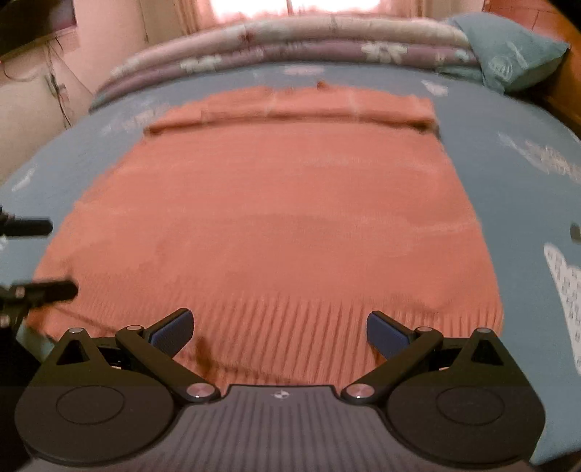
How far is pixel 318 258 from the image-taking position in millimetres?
193

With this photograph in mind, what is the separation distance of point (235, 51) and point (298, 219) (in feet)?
3.270

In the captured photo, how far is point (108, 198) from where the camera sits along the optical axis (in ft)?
0.964

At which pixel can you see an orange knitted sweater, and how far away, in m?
[276,218], 0.226 m

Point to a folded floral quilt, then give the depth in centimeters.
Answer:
(291,36), 76.0 centimeters

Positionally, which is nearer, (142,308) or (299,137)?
(142,308)

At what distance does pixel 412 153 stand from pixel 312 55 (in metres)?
0.780

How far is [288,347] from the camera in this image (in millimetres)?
153

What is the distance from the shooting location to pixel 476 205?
0.720 ft

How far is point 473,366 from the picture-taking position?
55 millimetres

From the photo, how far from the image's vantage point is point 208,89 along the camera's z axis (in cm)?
64.4

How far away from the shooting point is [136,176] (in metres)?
0.320

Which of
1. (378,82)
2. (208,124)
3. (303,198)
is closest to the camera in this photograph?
(303,198)

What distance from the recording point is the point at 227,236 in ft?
0.723

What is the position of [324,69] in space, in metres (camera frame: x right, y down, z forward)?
(0.133, -0.546, 0.680)

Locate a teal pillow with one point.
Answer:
(508, 51)

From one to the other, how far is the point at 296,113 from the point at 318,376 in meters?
0.363

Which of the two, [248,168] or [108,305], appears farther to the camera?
[248,168]

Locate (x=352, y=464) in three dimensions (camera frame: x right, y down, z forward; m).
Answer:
(0.012, 0.037, 0.035)

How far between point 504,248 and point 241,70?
37.55 inches
